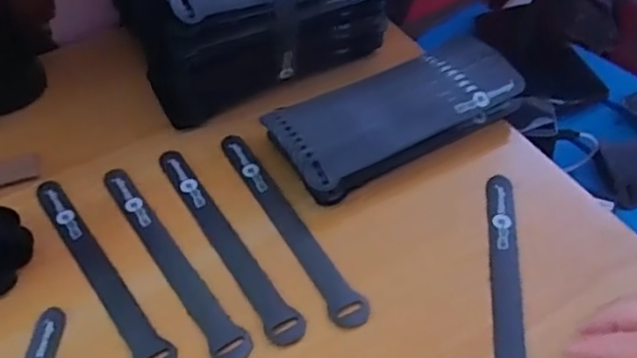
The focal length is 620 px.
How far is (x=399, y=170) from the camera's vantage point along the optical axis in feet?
1.713

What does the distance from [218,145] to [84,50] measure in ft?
0.778

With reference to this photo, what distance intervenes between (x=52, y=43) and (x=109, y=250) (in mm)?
313

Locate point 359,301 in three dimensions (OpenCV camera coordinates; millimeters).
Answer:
(28, 84, 428)

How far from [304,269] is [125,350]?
0.132 m

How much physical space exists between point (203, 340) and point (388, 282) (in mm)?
133

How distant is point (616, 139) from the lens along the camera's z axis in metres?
0.698

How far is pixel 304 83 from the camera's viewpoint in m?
0.595

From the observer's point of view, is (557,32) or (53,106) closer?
(53,106)

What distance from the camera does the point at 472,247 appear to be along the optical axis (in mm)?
458

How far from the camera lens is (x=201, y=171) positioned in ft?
1.710

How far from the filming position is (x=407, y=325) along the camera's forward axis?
1.365 feet

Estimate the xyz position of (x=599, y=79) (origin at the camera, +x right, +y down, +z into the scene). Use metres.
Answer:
(0.330, -0.117, 0.730)

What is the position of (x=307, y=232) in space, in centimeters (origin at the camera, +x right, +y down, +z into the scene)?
(-0.8, 4.0, 47.1)

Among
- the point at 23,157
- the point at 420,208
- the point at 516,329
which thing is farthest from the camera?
the point at 23,157

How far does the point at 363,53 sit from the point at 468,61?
0.112m

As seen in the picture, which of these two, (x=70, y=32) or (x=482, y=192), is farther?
(x=70, y=32)

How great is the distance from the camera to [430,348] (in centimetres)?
40.5

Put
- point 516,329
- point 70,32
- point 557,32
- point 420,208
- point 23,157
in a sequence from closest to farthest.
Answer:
point 516,329 → point 420,208 → point 23,157 → point 70,32 → point 557,32

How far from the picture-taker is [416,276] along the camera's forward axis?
44.3 cm

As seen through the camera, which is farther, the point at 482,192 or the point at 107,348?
the point at 482,192

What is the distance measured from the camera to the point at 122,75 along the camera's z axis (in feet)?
2.074

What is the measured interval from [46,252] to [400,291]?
0.265 metres
